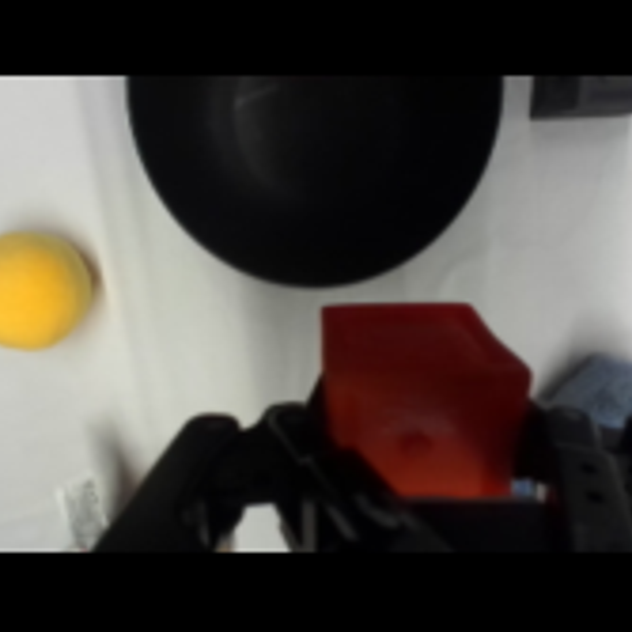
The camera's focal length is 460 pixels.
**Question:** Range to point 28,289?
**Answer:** 0.256 metres.

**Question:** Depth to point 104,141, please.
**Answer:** 0.283 metres.

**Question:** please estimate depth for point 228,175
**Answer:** 0.277 metres.

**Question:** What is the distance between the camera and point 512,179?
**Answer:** 0.286 metres.

